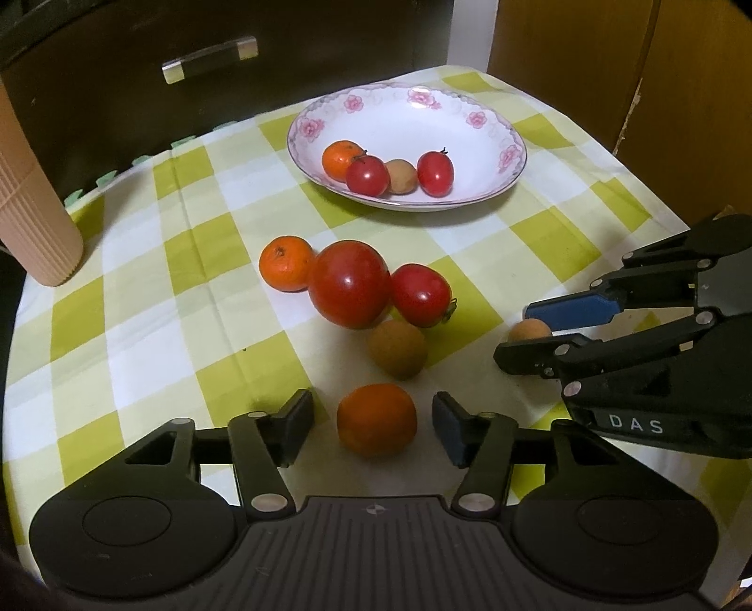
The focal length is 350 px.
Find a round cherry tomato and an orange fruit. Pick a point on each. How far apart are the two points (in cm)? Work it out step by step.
Round cherry tomato: pixel (348, 277), depth: about 16.4 cm
Orange fruit: pixel (377, 419), depth: about 13.2 cm
Difference in the image plane: about 6.0 cm
Depth difference = 16.4 - 13.2 = 3.2 cm
Total distance = sqrt(difference in the image plane^2 + depth difference^2) = sqrt(6.0^2 + 3.2^2) = 6.8 cm
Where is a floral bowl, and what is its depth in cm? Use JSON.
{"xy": [395, 120], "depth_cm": 28.4}
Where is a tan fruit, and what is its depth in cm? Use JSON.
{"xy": [403, 176], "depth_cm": 21.9}
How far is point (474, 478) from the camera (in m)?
0.069
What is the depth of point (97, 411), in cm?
15.1
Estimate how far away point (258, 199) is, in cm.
24.1
